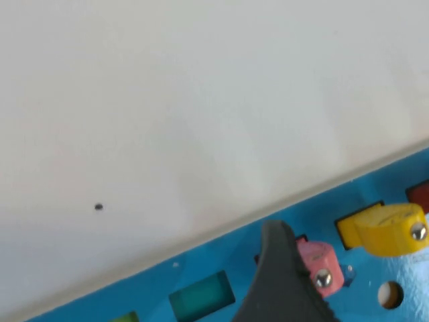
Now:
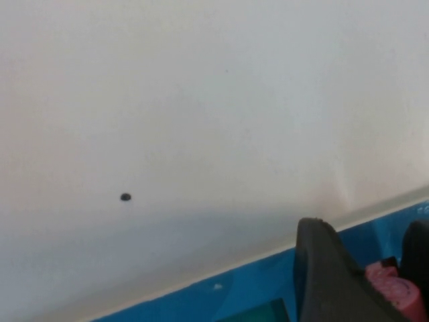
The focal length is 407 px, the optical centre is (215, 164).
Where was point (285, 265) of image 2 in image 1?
[224, 244]
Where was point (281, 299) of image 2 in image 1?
[223, 271]
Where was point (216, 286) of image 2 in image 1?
[174, 264]
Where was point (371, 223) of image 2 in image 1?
[286, 209]
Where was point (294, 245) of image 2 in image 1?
[231, 229]
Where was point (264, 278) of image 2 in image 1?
[209, 255]
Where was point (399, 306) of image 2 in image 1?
on the gripper
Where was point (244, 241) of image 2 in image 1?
[195, 229]
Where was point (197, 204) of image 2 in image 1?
[157, 204]
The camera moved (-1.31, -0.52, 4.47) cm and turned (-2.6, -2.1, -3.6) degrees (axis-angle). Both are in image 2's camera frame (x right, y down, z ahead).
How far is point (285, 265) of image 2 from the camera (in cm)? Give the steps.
Same point in image 1: (224, 244)
Lens distortion: small
Without the rotation = (224, 244) rotated by (2.6, 2.1, 3.6) degrees = (234, 226)
Disparity in x = 234 - 285 = -51 px
Pixels from centre = 234 - 215 = 19 px
Depth = (focal length × move right - pixels from centre × move ahead) / disparity = (407 × (-1.31) - 19 × 4.47) / (-51) = (-533.17 - 84.93) / (-51) = -618.1 / (-51) = 12.1 cm
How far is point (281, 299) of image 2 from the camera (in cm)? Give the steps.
Same point in image 1: (223, 271)
Lens distortion: small
Without the rotation = (223, 271) rotated by (2.6, 2.1, 3.6) degrees = (232, 252)
Disparity in x = 232 - 281 = -49 px
Pixels from centre = 232 - 215 = 17 px
Depth = (focal length × move right - pixels from centre × move ahead) / disparity = (407 × (-1.31) - 17 × 4.47) / (-49) = (-533.17 - 75.99) / (-49) = -609.16 / (-49) = 12.4 cm
